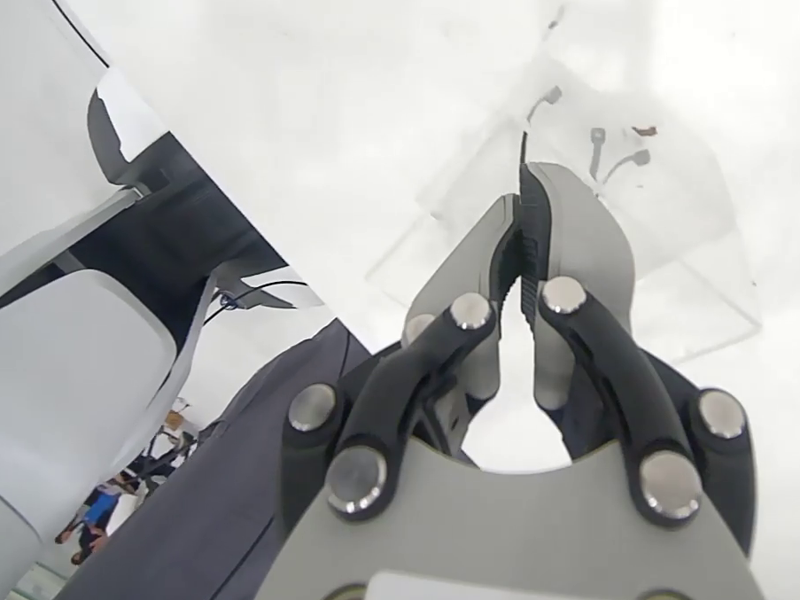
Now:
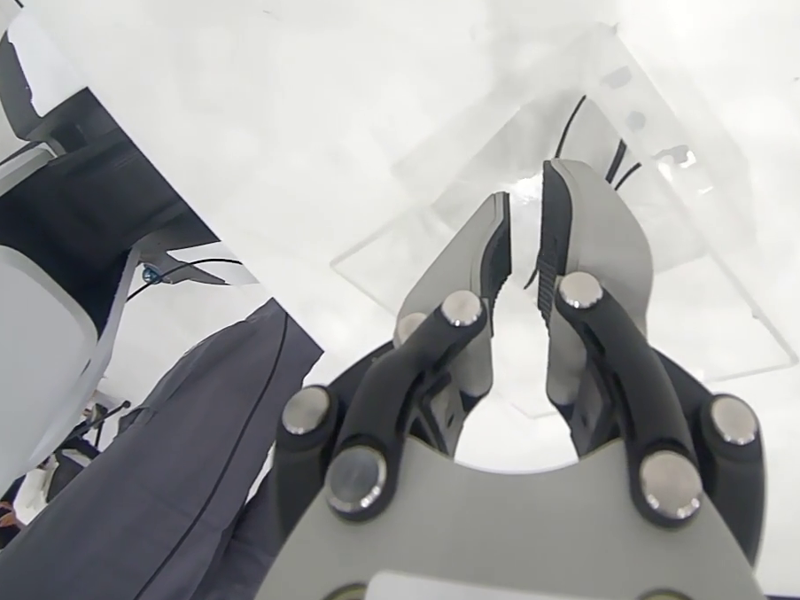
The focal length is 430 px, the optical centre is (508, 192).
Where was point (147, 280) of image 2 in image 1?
[223, 305]
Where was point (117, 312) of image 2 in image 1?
[195, 331]
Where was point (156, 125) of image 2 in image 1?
[214, 146]
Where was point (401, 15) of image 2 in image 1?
[396, 30]
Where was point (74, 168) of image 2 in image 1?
[158, 205]
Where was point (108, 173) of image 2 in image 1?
[188, 207]
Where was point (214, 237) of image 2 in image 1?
[283, 262]
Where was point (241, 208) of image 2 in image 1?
[285, 215]
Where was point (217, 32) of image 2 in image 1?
[255, 61]
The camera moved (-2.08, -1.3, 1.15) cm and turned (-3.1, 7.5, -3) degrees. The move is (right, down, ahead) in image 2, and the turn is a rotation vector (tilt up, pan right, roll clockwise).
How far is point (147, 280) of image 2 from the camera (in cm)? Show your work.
Same point in image 1: (223, 305)
Lens distortion: too large to triangulate
Estimated depth ≈ 85.5 cm
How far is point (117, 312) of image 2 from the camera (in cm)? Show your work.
Same point in image 1: (195, 331)
Lens distortion: too large to triangulate
Estimated depth ≈ 53.9 cm
